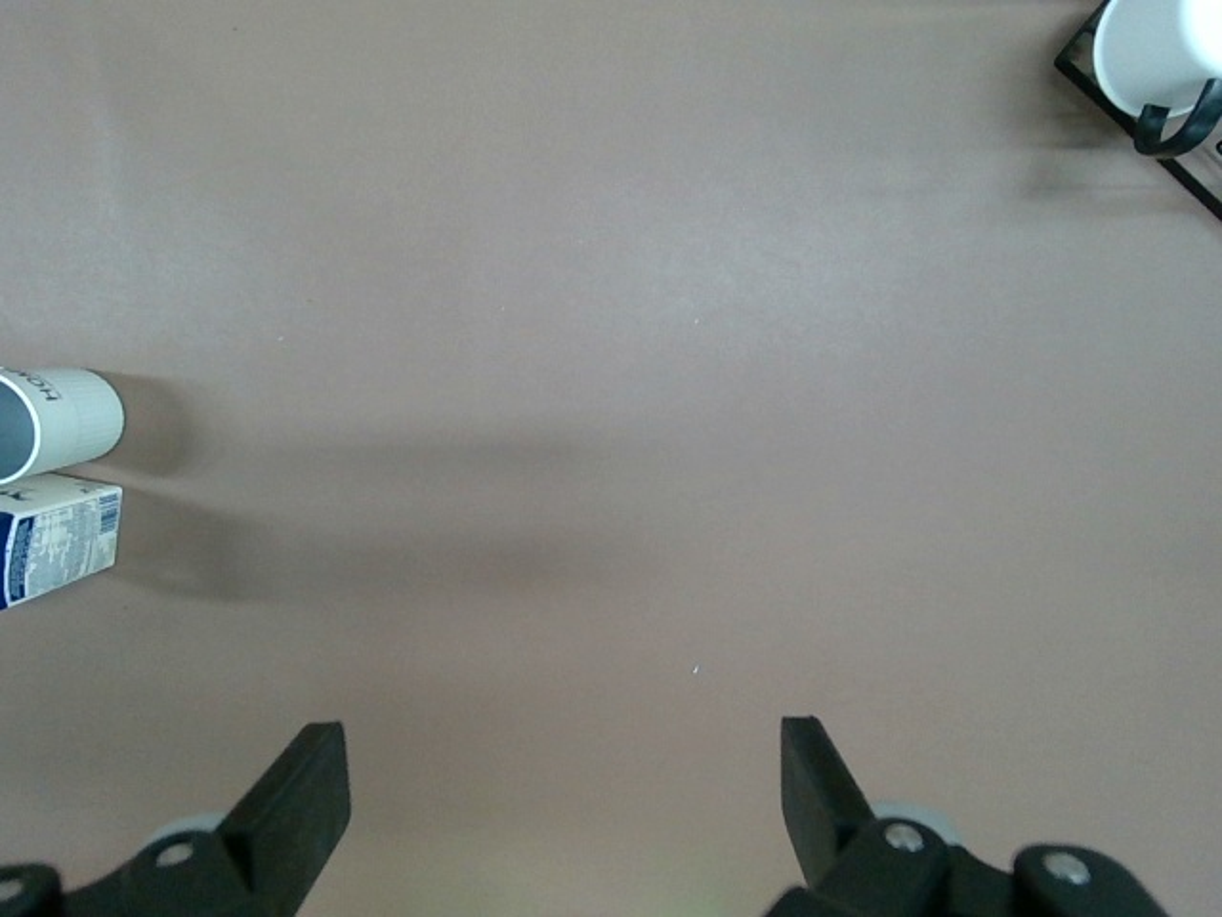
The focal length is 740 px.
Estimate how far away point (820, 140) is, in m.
0.563
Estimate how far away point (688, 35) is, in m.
0.554
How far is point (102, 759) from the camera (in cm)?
66.3
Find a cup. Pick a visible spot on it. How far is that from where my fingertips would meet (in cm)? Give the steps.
Where the fingertips would meet: at (567, 730), depth ~ 16.4 cm
Cup: at (62, 415), depth ~ 53.7 cm
Forward = object depth - fingertip depth = 53.7 - 16.4 = 37.3 cm
Right of the fingertips ~ -39.5 cm
Down from the fingertips ~ -9.3 cm
Total distance = sqrt(forward**2 + right**2 + down**2) = sqrt(37.3**2 + (-39.5)**2 + (-9.3)**2) = 55.1 cm
